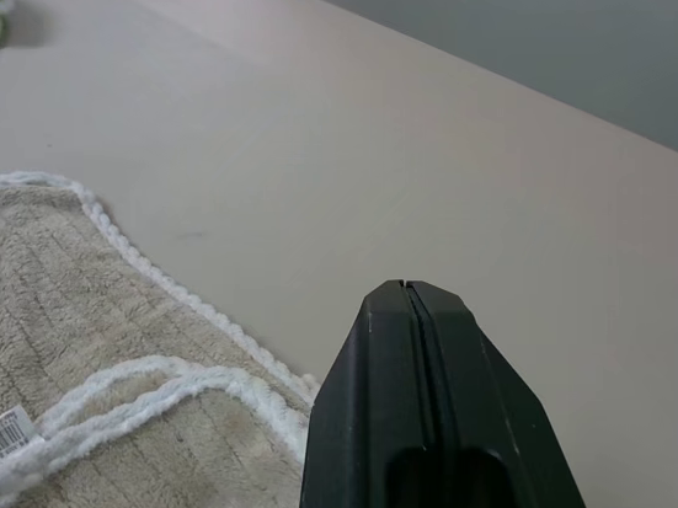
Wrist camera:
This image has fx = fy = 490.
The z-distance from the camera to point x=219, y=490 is 168 millimeters.
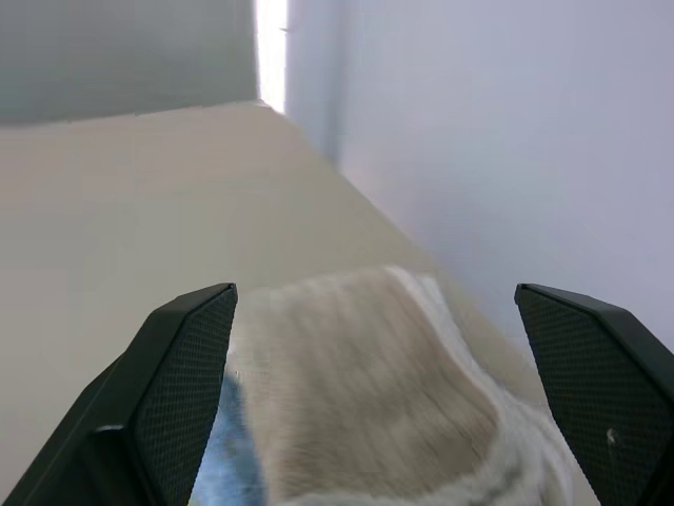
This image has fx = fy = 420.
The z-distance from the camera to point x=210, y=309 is 86 millimeters.
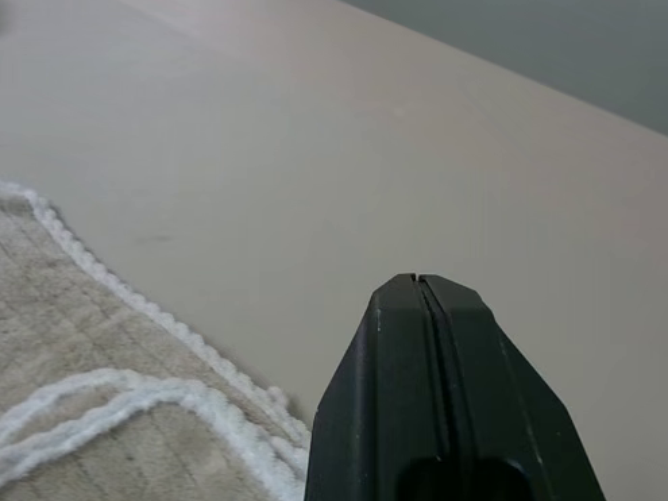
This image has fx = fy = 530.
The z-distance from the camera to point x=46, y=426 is 188 millimeters.
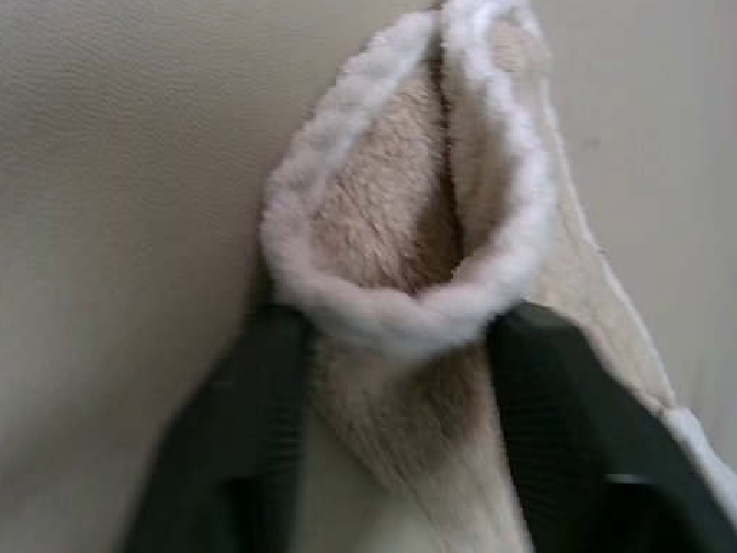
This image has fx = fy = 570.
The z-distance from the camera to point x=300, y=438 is 75 millimeters.
